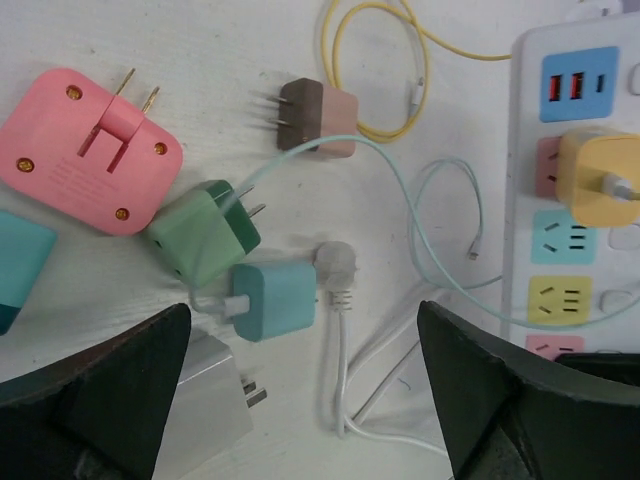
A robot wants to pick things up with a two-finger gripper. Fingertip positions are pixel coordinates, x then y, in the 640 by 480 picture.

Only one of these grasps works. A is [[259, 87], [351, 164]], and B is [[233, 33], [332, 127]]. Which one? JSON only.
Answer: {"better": "A", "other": "finger_hits_object"}

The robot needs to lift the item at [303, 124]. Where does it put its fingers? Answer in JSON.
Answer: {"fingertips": [[278, 63], [332, 181]]}

